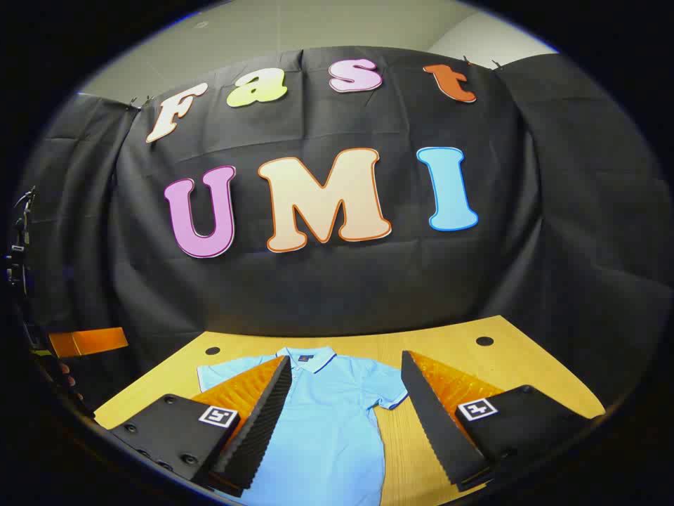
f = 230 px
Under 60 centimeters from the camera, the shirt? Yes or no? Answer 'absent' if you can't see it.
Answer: Yes.
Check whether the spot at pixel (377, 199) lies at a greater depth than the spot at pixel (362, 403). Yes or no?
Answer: Yes.
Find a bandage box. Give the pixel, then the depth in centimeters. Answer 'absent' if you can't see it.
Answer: absent
